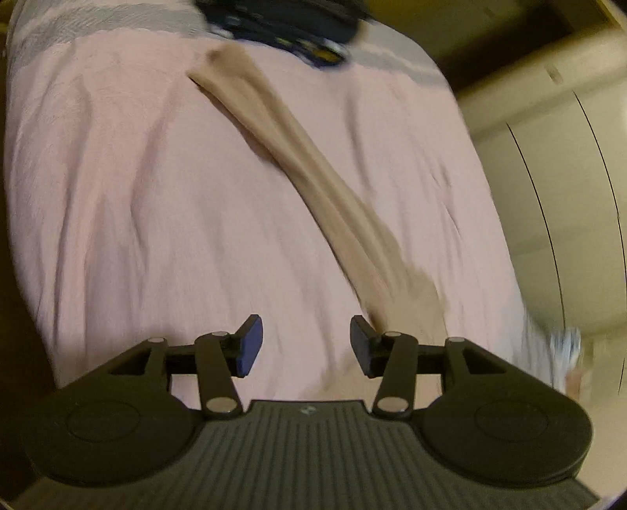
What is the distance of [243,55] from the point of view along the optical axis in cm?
30.7

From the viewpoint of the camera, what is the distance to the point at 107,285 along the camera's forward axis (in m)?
0.182

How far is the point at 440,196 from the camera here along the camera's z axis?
66.0 centimetres

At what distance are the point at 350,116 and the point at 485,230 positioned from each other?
2.212 feet

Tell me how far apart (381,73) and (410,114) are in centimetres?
13.3

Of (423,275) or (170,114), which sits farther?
(423,275)

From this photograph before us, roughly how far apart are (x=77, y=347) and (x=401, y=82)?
87.3cm

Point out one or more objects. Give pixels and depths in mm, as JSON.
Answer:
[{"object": "dark folded clothes", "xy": [282, 23], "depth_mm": 328}]

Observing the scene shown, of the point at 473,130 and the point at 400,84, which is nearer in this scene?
the point at 400,84

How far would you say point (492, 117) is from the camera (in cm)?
164.5

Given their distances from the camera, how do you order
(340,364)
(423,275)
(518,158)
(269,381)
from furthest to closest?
(518,158), (423,275), (340,364), (269,381)

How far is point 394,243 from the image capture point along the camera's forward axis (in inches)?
18.61

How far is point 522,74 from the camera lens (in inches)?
53.09

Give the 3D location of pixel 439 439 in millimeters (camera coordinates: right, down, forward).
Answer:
(27, 38, 46)

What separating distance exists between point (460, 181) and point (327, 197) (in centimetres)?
61.6

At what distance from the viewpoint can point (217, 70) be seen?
0.939 feet

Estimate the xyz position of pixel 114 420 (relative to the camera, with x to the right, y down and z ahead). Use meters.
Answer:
(-0.044, 0.038, 0.046)

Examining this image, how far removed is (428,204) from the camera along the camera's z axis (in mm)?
602
